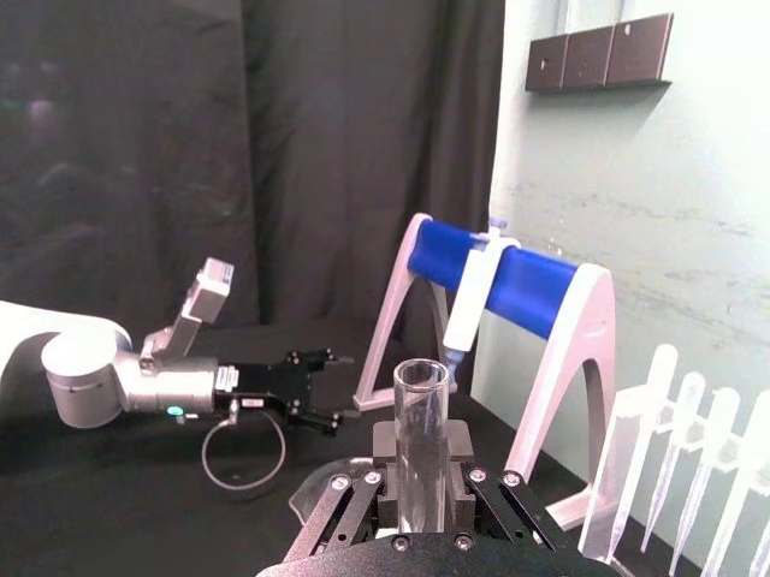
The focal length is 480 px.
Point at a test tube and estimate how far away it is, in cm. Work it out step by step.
Pixel: (422, 422)
Edges: (396, 446), (447, 444)
Apparent size = √((447 - 396)² + (446 - 444)²) = 51 px
Physical size ≈ 1.6 cm
Distance from the camera = focal length · physical size / apparent size = 480 · 1.6 / 51 = 15.1 cm
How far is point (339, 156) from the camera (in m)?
0.89
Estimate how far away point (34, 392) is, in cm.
64.5
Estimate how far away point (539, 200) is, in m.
0.92
